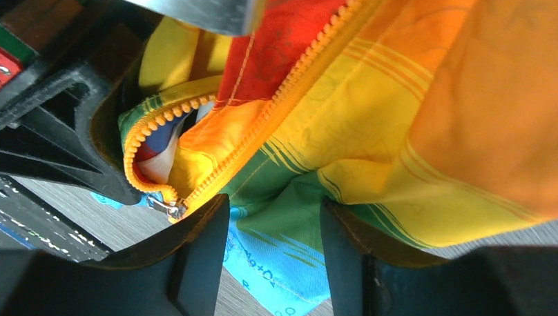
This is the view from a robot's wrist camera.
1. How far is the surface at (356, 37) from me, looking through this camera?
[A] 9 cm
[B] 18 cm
[A]
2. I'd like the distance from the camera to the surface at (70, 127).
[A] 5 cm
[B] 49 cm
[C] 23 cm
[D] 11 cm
[D]
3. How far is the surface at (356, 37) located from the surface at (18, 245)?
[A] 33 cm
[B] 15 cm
[A]
